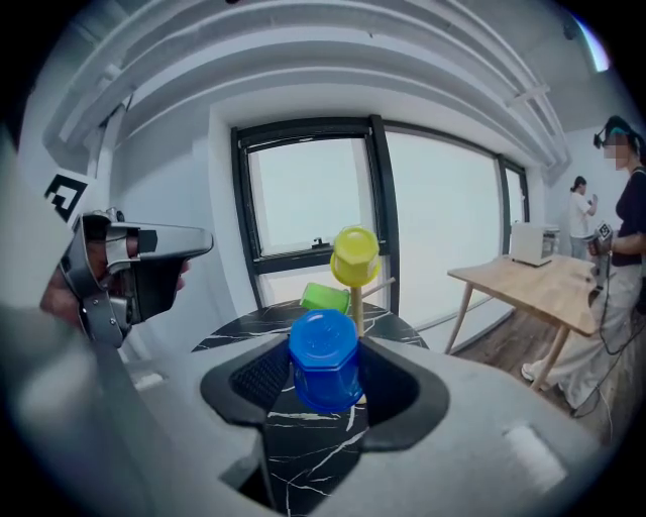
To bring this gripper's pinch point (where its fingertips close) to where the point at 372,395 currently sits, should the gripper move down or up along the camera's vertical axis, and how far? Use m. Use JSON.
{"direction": "down", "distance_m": 0.037}

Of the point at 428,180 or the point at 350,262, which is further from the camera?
the point at 428,180

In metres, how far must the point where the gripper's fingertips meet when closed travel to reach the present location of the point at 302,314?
0.574

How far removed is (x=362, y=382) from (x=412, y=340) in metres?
0.410

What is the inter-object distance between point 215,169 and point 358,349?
869 mm

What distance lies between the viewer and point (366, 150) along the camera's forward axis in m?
0.867

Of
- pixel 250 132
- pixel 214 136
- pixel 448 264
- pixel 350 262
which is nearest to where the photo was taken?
pixel 350 262

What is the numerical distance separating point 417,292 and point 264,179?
4.656ft

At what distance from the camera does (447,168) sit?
37.62 inches

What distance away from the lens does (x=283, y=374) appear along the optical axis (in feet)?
0.299

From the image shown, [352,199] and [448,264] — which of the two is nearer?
[352,199]

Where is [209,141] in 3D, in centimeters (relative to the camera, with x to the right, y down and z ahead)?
(-52.6, -54.2, 49.3)

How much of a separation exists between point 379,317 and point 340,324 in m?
0.509

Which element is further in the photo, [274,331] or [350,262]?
[274,331]

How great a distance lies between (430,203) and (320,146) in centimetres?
90.7

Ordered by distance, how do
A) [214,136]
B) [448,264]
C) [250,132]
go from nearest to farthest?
1. [214,136]
2. [250,132]
3. [448,264]

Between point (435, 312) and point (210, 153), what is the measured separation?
1990mm

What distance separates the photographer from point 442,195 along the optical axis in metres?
0.994

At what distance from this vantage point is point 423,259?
107.4 cm

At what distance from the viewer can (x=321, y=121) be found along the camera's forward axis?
77.5 centimetres

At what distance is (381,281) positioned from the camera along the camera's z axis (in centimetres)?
108.5

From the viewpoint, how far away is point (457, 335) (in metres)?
0.837

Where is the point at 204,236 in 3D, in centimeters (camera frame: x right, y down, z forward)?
(-12.5, -2.4, 13.4)

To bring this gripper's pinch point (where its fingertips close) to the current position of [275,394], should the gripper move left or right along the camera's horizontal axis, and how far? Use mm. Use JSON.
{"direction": "left", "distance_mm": 26}

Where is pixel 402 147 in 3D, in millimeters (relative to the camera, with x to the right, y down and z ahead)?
(569, -818, 891)

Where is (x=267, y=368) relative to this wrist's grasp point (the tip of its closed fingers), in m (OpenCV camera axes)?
(-0.026, 0.011, -0.031)

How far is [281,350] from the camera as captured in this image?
0.089 meters
